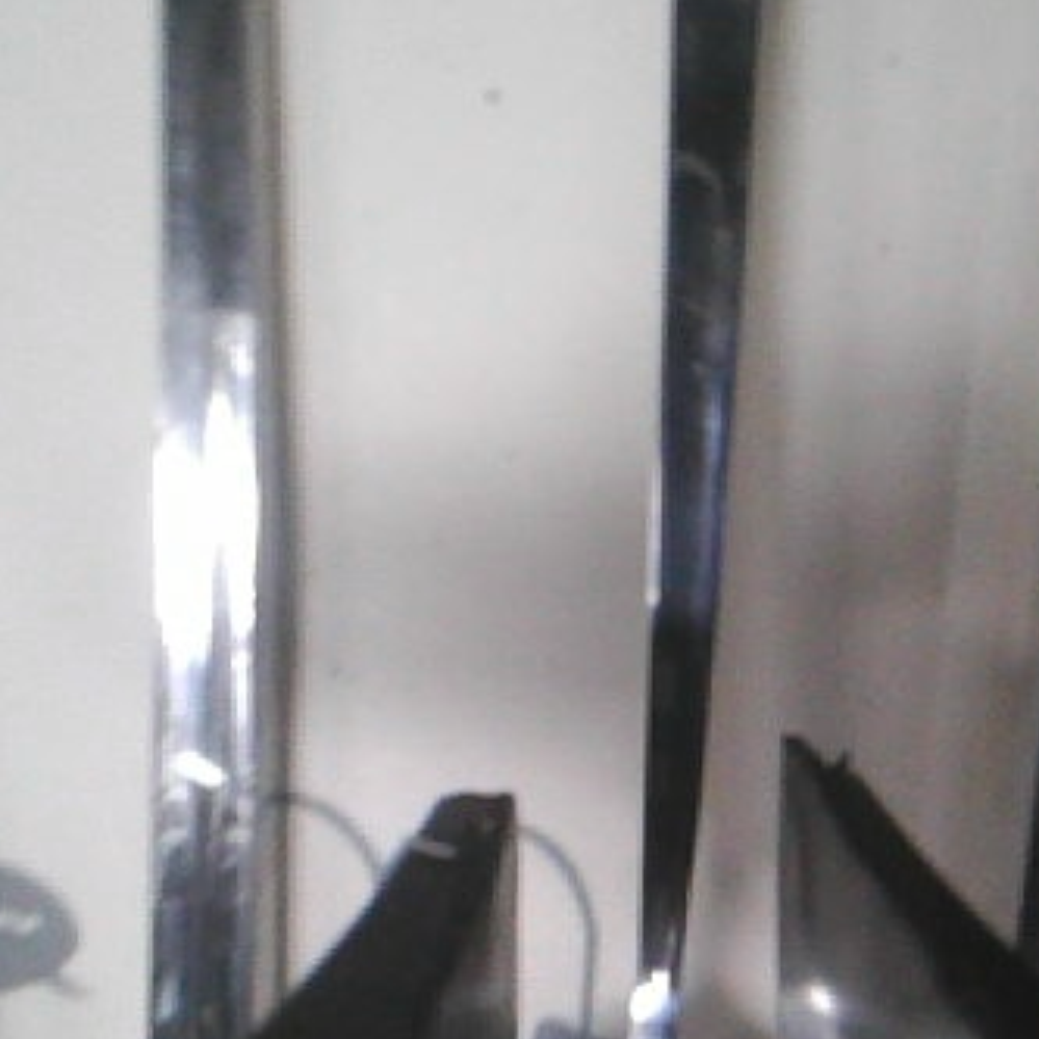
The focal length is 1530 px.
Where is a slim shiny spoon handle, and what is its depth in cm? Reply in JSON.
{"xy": [216, 488], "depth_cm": 15.2}
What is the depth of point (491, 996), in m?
0.098
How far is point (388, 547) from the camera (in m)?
0.151
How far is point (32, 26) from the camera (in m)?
0.145
